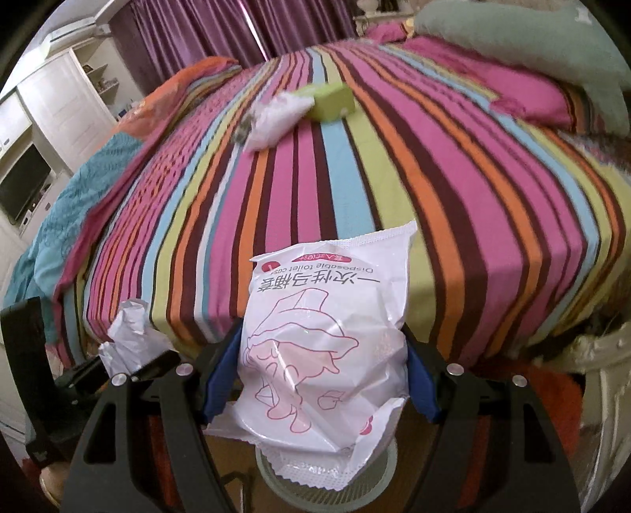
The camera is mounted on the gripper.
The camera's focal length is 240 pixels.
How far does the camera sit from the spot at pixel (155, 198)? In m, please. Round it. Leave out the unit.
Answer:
0.39
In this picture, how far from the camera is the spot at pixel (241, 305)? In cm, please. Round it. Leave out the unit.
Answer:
20
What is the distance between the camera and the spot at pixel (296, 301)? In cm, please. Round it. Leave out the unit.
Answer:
10
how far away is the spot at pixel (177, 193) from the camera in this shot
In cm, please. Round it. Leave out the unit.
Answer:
35
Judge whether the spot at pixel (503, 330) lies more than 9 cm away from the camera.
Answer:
yes
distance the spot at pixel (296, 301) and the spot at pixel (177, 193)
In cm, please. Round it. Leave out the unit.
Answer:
37
